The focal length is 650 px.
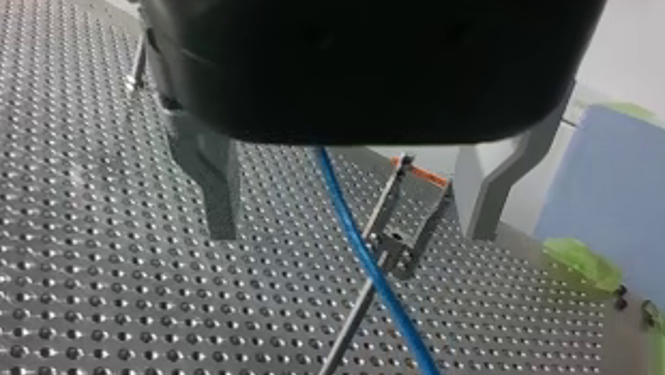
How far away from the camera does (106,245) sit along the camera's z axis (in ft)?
1.44

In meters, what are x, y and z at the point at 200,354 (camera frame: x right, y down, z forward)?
(-0.080, 0.101, 0.389)

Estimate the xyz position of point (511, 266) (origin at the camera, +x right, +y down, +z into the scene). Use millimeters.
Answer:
(175, 78, 646)

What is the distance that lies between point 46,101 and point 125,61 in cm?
15.5

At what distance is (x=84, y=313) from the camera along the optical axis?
37.9cm

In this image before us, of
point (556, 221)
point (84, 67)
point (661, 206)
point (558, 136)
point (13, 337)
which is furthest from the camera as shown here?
point (558, 136)

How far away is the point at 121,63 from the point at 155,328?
0.40m

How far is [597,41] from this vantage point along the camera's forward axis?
126.8 centimetres

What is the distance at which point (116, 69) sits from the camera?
0.69 m

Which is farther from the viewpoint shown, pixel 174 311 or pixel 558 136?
pixel 558 136

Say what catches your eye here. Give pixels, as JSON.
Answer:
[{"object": "blue cable", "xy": [387, 296]}]

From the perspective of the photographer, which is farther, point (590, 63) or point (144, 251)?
point (590, 63)

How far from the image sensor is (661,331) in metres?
0.66

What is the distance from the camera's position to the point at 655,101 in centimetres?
125.3

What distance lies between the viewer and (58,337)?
35.8cm

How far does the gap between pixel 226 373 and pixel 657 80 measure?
44.31 inches

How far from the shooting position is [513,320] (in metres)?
0.56

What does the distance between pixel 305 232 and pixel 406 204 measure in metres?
0.16
